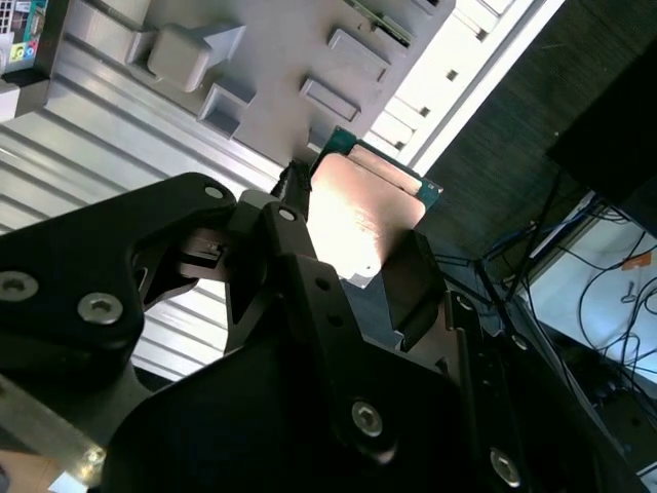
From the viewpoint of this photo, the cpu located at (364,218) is 152 millimeters away.
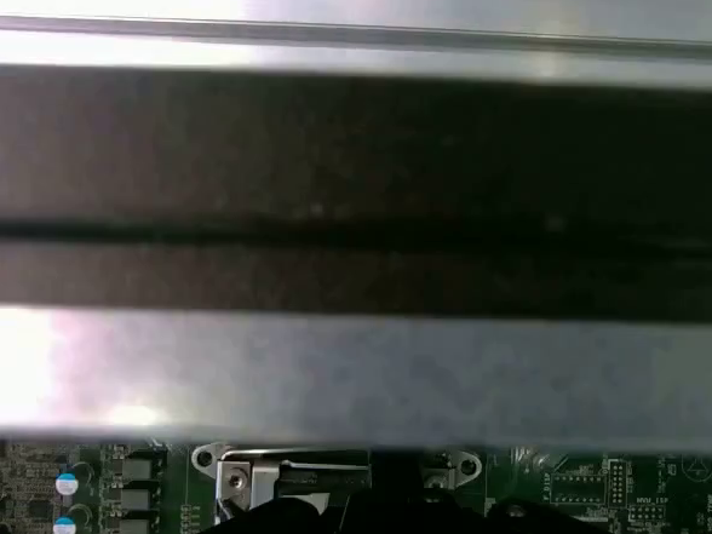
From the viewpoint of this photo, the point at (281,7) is 197 millimeters away.
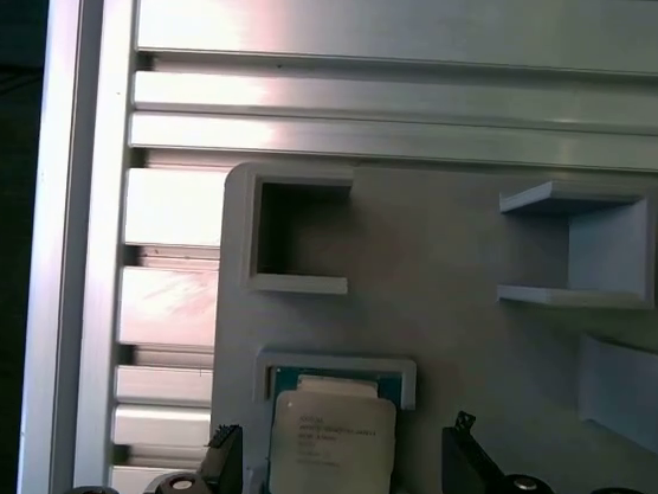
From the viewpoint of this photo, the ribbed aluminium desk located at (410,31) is 192 millimeters away.
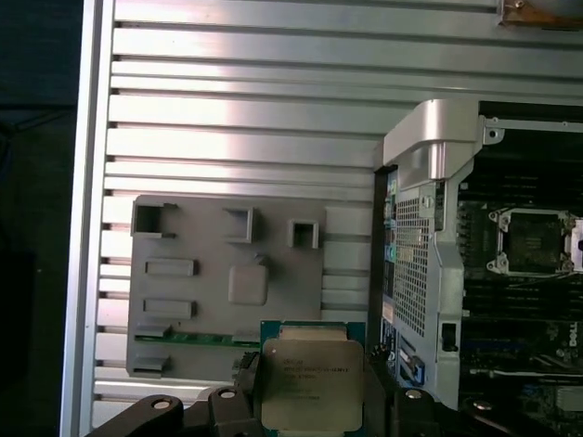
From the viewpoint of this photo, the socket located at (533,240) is 405 millimeters away.
